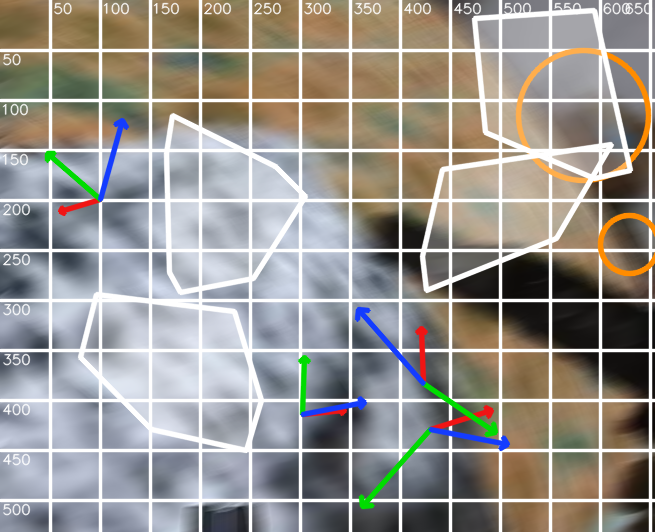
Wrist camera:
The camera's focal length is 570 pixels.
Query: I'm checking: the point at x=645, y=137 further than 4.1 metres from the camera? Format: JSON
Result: {"value": false}
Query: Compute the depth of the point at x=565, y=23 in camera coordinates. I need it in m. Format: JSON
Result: {"value_m": 3.31}
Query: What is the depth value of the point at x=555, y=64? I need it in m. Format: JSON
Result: {"value_m": 3.42}
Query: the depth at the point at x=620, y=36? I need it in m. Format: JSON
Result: {"value_m": 3.09}
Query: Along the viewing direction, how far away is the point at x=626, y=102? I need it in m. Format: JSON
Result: {"value_m": 3.17}
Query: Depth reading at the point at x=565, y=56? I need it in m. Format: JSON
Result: {"value_m": 3.37}
